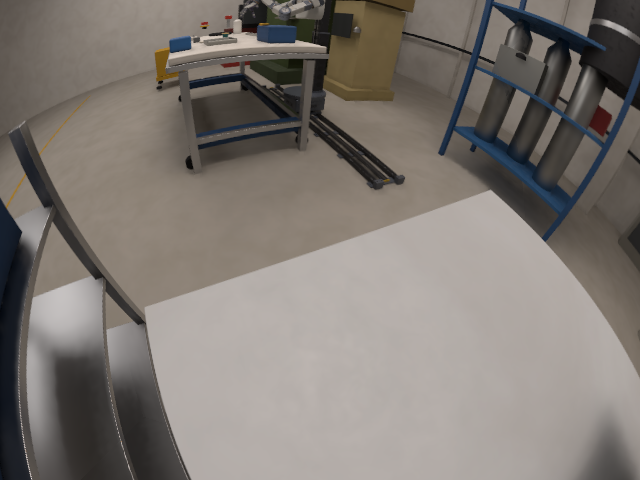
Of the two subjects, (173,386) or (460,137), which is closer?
(173,386)

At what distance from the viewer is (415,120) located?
2957 millimetres

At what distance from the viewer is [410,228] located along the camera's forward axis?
0.39 meters

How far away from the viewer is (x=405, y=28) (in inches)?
185.54

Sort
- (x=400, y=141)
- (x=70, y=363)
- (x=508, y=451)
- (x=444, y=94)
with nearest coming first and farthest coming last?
1. (x=508, y=451)
2. (x=70, y=363)
3. (x=400, y=141)
4. (x=444, y=94)

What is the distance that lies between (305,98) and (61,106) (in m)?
6.66

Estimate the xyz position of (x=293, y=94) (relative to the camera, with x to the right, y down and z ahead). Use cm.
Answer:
(-26.4, -144.8, 231.6)

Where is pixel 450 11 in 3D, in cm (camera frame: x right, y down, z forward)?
(275.5, -482.4, 351.3)

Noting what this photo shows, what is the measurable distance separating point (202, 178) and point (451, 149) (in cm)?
247.2

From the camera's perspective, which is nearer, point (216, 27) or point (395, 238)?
point (395, 238)

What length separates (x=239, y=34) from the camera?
2.25 m

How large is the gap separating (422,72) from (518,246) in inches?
250.57

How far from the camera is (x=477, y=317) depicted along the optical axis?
292mm

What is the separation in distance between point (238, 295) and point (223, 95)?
3555mm

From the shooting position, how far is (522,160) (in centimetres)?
180.1

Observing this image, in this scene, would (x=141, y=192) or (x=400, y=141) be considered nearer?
(x=141, y=192)

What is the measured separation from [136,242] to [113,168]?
42.34 inches

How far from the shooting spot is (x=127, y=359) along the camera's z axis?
1.845 ft

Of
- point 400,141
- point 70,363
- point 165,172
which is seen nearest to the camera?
point 70,363

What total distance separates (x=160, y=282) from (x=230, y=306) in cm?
106.7

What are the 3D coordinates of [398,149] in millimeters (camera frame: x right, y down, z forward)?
(731, -843, 2260)

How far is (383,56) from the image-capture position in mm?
2894

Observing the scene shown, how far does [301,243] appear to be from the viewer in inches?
53.49
